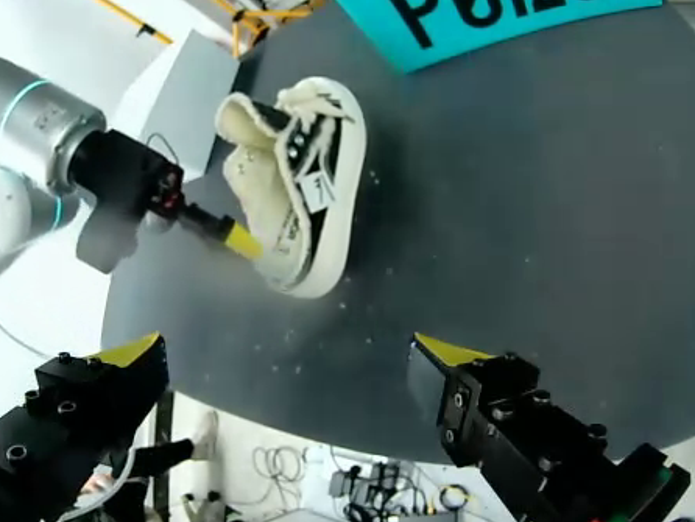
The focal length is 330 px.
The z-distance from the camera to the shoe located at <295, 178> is 0.284 meters.
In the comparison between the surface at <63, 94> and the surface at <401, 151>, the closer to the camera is the surface at <63, 94>.
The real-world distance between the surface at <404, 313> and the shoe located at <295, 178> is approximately 0.152 meters.
